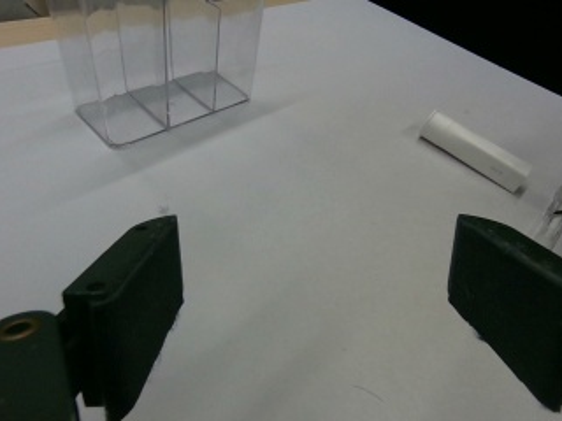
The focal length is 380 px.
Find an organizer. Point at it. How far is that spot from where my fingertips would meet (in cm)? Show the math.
Where the fingertips would meet: pixel (320, 232), depth ≈ 11.2 cm
Organizer: pixel (158, 55), depth ≈ 23.3 cm
Forward = object depth - fingertip depth = 23.3 - 11.2 = 12.1 cm
Right of the fingertips ≈ -8.8 cm
Down from the fingertips ≈ -10.2 cm
Total distance = sqrt(forward^2 + right^2 + down^2) = sqrt(12.1^2 + (-8.8)^2 + (-10.2)^2) = 18.1 cm
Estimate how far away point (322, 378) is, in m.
0.176
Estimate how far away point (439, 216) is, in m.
0.268
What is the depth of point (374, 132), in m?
0.327
